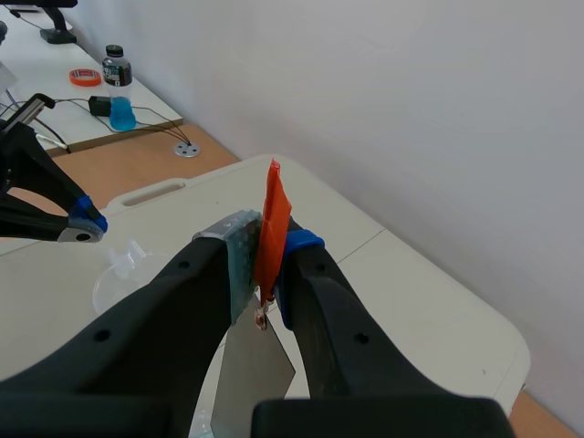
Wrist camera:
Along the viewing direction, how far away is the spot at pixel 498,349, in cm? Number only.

48.7

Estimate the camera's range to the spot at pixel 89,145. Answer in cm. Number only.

96.6

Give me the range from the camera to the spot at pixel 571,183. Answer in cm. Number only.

52.5

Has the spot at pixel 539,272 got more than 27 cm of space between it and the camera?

yes

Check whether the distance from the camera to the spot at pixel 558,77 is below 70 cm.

yes

